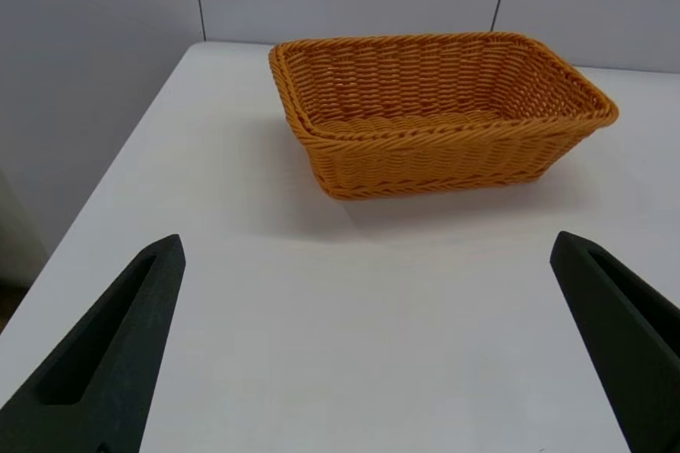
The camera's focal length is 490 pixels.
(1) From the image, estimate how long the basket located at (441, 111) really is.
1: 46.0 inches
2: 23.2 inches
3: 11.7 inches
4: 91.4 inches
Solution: 3
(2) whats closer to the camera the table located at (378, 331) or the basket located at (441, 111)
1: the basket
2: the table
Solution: 2
